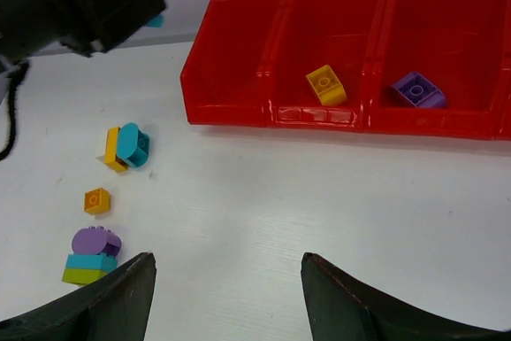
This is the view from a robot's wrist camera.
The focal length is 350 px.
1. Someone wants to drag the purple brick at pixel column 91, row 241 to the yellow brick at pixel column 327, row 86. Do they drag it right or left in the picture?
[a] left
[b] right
b
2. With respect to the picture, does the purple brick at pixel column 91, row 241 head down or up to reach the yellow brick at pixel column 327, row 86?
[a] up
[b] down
a
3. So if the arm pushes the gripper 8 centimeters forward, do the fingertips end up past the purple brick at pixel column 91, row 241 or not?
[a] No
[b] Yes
a
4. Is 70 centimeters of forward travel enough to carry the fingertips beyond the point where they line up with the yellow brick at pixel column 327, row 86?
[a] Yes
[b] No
a
